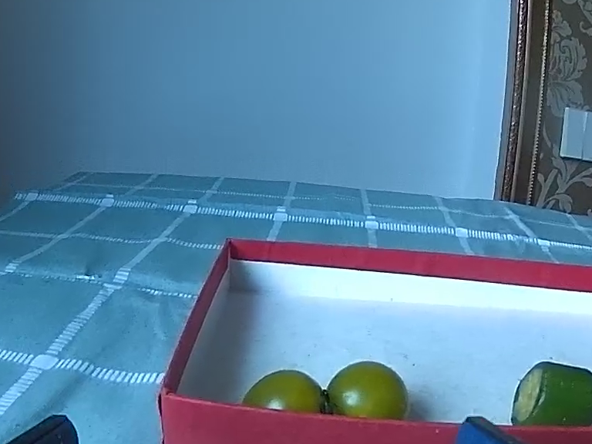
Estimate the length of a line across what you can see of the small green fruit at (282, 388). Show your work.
Actual size ≈ 2.7 cm
Edges: (252, 385), (322, 394)
Size in the image = √((322 - 252)² + (394 - 385)²) = 71 px
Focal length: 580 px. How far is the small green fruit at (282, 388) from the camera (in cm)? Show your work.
Distance = focal length × actual size / size in the image = 580 × 2.7 / 71 = 22.1 cm
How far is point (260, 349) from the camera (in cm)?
30.6
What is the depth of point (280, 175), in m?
0.924
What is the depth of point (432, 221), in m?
0.595
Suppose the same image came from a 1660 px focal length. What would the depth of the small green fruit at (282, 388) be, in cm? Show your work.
Distance = focal length × actual size / size in the image = 1660 × 2.7 / 71 = 63.1 cm
